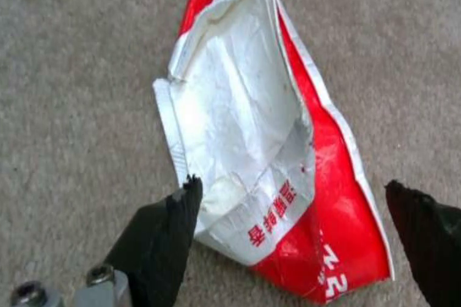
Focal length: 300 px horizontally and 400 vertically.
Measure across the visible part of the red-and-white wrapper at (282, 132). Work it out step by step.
Real size ≈ 9.8 cm
Edges: (175, 168), (340, 114)
Size in the image = √((340 - 175)² + (168 - 114)²) = 174 px
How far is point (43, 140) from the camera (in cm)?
13.6
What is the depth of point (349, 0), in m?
0.259
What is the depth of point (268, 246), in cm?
13.1
